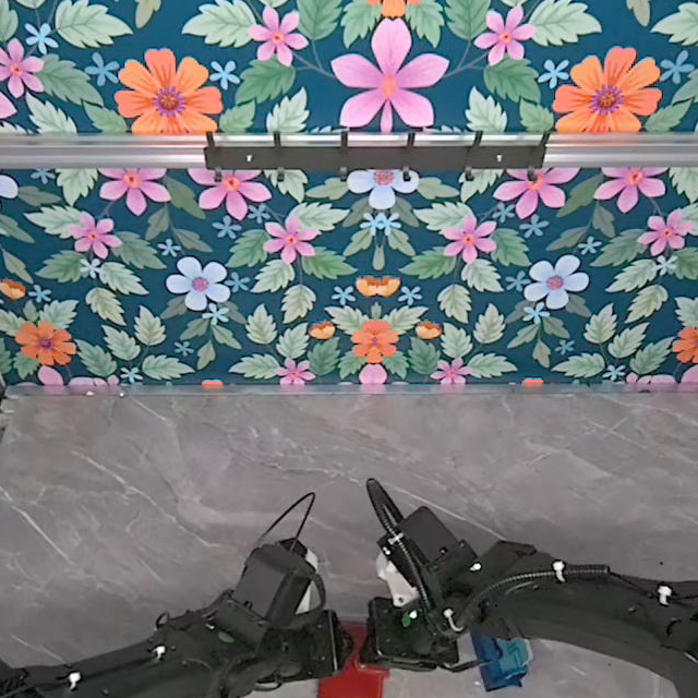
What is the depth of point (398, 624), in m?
0.833
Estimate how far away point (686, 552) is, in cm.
105.6
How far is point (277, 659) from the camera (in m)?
0.767
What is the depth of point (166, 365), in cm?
123.8
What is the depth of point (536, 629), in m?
0.659
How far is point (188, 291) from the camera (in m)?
1.134
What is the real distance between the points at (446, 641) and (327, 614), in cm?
12.3
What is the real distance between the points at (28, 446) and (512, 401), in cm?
72.7
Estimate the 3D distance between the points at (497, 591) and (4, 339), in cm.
88.1
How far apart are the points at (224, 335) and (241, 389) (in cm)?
10.4
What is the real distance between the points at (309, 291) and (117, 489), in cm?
38.9
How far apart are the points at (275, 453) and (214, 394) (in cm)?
16.7
